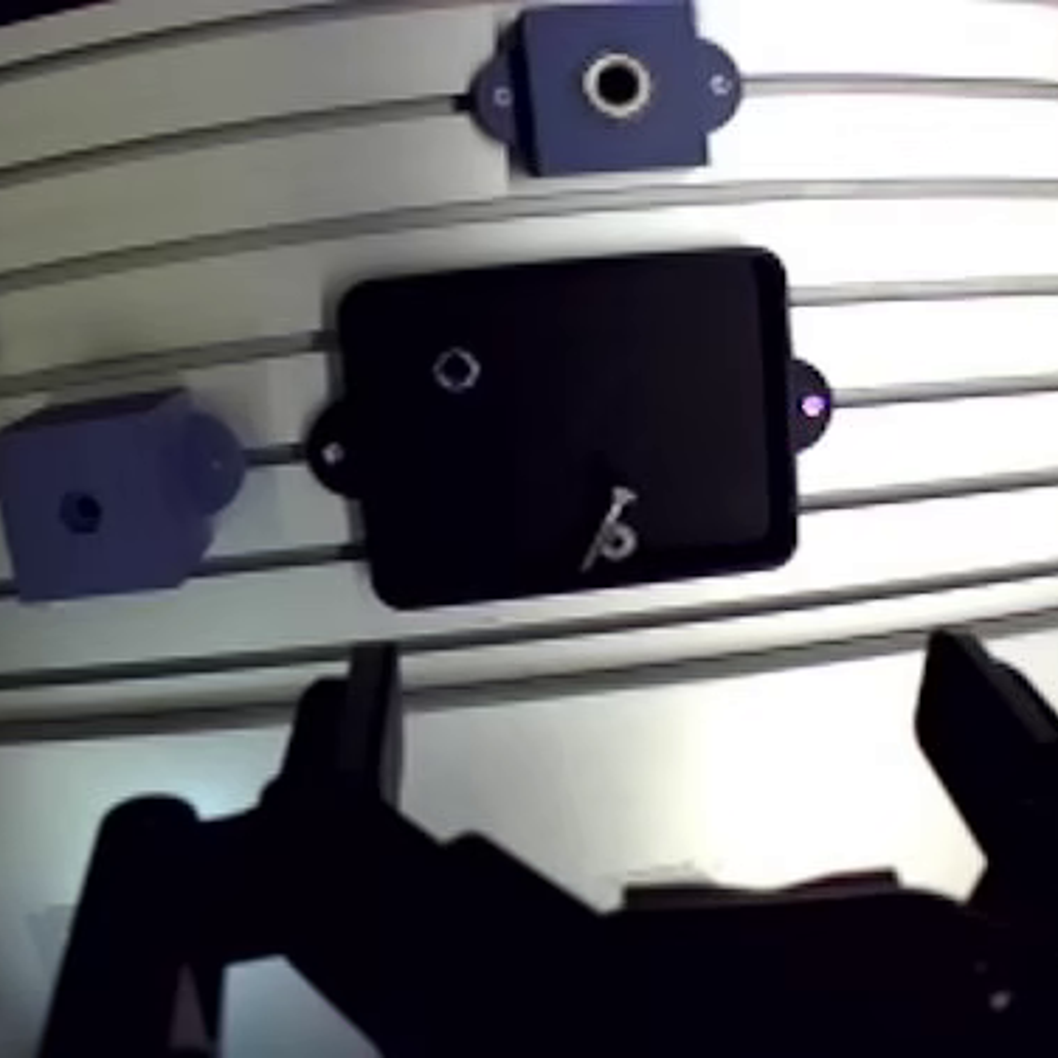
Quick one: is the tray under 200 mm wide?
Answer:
yes
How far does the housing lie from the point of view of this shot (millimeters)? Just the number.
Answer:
428
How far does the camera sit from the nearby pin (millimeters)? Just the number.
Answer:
495
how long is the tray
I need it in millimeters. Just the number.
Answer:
225
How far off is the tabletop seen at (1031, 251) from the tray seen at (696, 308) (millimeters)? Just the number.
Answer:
181
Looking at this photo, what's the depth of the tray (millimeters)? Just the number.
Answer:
471
